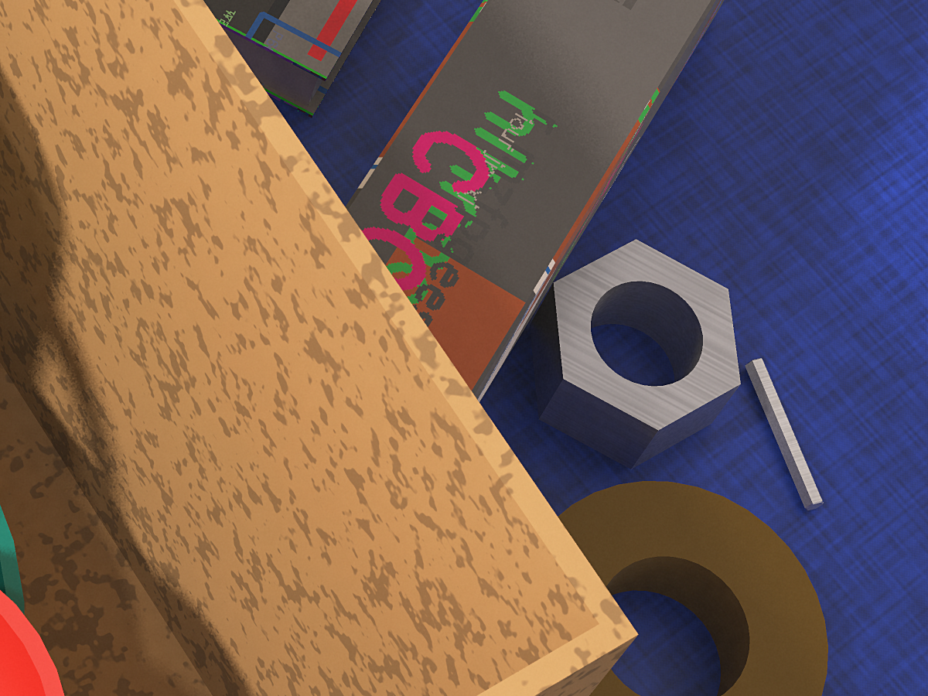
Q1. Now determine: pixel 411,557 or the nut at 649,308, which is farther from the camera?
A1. the nut at 649,308

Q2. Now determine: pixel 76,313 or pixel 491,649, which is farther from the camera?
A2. pixel 76,313

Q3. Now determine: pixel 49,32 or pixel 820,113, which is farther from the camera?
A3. pixel 820,113

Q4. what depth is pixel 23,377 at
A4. ~583 millimeters

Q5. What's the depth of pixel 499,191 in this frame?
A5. ~543 millimeters

